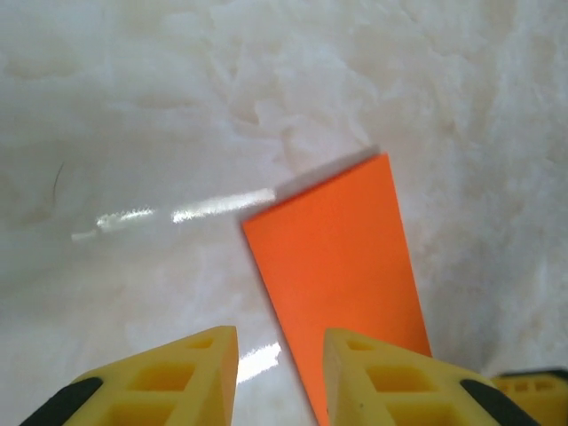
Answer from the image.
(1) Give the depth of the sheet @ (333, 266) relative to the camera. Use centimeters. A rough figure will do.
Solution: Approx. 18 centimeters
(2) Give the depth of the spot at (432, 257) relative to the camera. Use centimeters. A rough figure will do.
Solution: Approx. 23 centimeters
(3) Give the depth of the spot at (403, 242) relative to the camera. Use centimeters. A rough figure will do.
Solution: Approx. 21 centimeters
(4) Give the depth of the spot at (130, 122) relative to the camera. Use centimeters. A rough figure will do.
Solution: Approx. 12 centimeters
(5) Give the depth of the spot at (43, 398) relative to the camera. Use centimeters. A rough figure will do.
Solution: Approx. 11 centimeters
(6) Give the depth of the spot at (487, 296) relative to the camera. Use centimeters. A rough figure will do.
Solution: Approx. 27 centimeters
